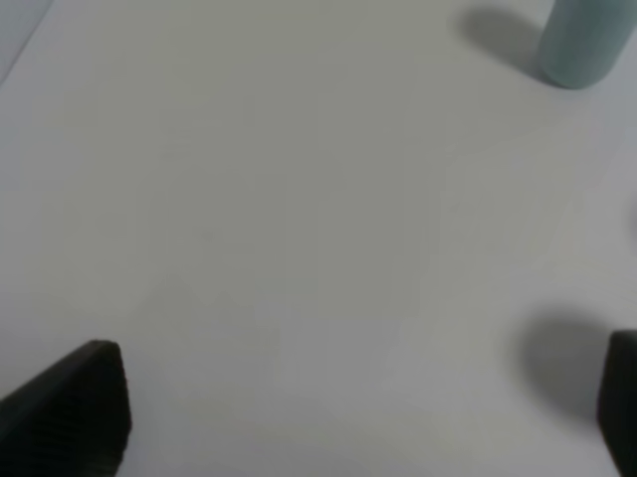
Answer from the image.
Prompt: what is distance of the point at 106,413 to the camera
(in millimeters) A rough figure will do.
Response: 115

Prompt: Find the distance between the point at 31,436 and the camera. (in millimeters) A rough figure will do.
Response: 91

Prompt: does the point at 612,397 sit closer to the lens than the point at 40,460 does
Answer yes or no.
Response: No.

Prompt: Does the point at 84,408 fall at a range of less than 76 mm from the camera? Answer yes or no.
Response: No.

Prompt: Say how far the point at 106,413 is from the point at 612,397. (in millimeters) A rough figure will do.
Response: 97

